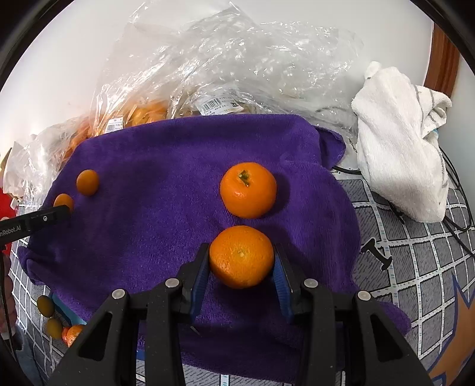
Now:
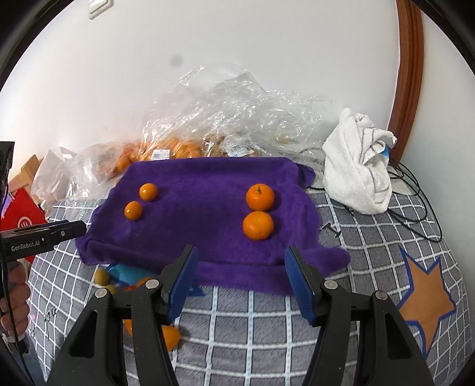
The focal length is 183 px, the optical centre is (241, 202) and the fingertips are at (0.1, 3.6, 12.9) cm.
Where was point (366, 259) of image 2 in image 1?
[417, 303]
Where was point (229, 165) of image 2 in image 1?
[201, 130]
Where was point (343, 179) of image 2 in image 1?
[397, 161]
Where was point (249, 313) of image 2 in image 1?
out of view
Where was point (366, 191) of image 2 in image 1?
[434, 188]
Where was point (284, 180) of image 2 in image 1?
[294, 154]
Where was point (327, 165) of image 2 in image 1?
[365, 133]
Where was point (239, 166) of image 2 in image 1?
[217, 131]
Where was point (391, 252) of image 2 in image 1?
[444, 285]
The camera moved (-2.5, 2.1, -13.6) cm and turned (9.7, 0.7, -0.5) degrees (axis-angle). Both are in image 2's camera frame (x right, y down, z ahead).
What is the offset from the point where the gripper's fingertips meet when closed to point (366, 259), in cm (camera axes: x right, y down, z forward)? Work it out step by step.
Match in image 1: (417, 303)
Lens distortion: too large to triangulate
Depth by eye ≈ 20.3 cm
Right of the camera ≈ 17.6 cm
Down from the camera ≈ 8.1 cm
Offset = (right, down, depth) - fingertips = (17.6, 8.1, 20.3) - (0.1, 3.6, 12.9) = (17.5, 4.5, 7.4) cm
If I closed now, would that point be between the fingertips? no
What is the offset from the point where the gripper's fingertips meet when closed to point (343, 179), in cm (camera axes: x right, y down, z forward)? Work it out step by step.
Match in image 1: (397, 161)
Lens distortion: too large to triangulate
Depth by eye ≈ 25.4 cm
Right of the camera ≈ 16.1 cm
Down from the camera ≈ -3.6 cm
Offset = (right, down, depth) - fingertips = (16.1, -3.6, 25.4) - (0.1, 3.6, 12.9) = (16.0, -7.2, 12.5) cm
If I closed now, would that point be between the fingertips? no
